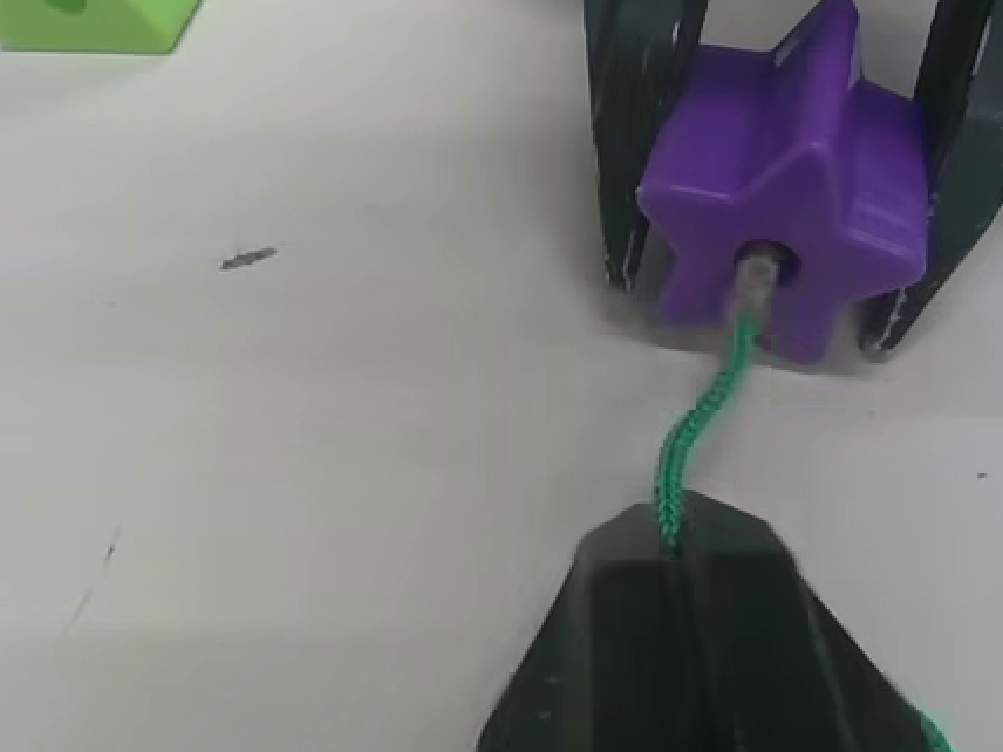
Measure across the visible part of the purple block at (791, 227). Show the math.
Physical span: about 3.9 cm
Edge pixels: (760, 53), (815, 360)
Apparent span = sqrt((815 - 760)^2 + (360 - 53)^2) = 312 px
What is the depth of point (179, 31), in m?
0.160
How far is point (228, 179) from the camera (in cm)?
14.0
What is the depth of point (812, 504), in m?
0.108
